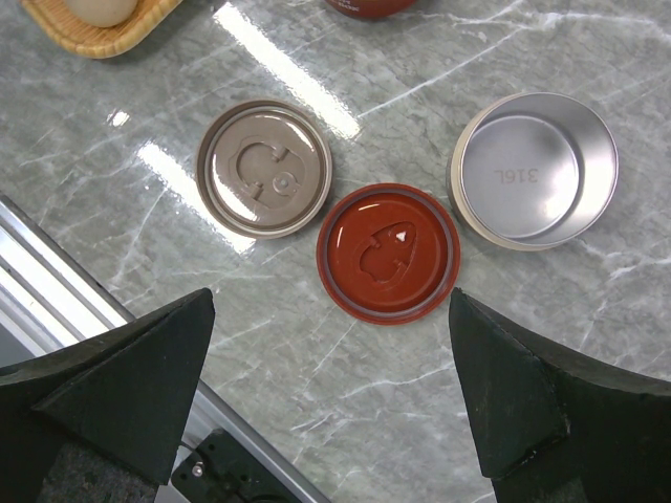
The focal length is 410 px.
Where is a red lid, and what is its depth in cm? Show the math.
Position in the image: (388, 245)
Opposite edges: (317, 254), (459, 254)
Span in pixels = 459 - 317 = 142 px
Actual span ~ 11.8 cm
Distance = focal length * actual span / span in pixels = 410 * 11.8 / 142 = 34.1 cm
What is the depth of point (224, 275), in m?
0.37
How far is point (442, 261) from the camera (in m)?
0.35
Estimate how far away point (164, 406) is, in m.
0.11
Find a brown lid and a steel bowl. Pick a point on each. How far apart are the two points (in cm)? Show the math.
Brown lid: at (264, 168), depth ~ 35.5 cm
Steel bowl: at (532, 177), depth ~ 33.5 cm
Offset in the image plane ~ 22.2 cm
Depth offset = 35.5 - 33.5 = 2.0 cm
Distance = sqrt(offset in the image plane**2 + depth offset**2) = sqrt(22.2**2 + 2.0**2) = 22.3 cm
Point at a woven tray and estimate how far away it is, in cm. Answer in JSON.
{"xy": [78, 37], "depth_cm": 34.4}
